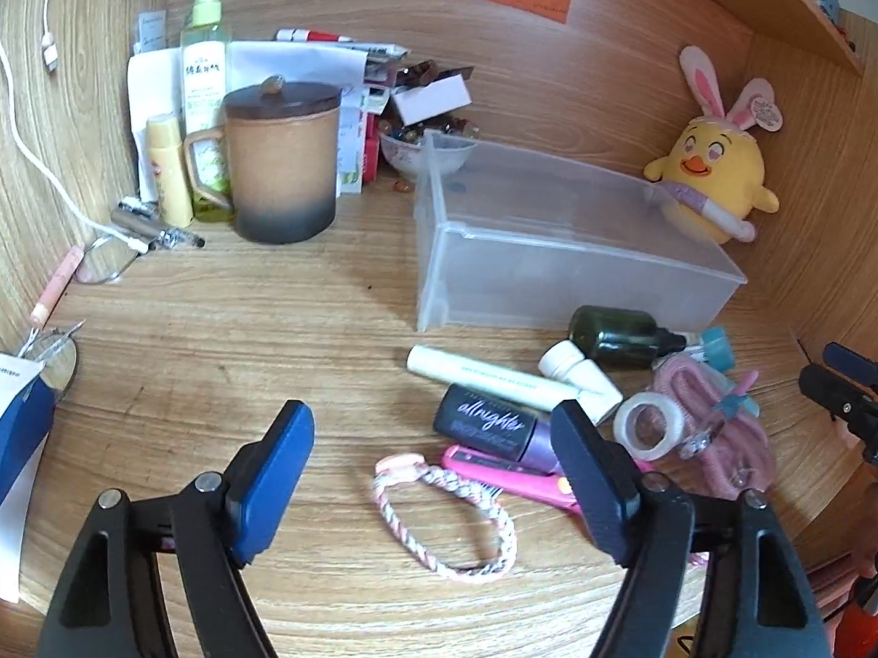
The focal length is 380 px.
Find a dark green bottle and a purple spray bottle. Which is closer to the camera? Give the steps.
Dark green bottle: at (619, 328), depth ≈ 21.2 cm
Purple spray bottle: at (488, 420), depth ≈ 15.9 cm
Depths: 15.9 < 21.2
Answer: purple spray bottle
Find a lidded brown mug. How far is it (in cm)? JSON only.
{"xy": [283, 166], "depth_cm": 23.1}
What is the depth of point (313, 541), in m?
0.134
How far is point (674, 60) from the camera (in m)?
0.355
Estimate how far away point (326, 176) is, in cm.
26.2
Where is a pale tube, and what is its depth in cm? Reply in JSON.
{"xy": [475, 377], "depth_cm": 19.1}
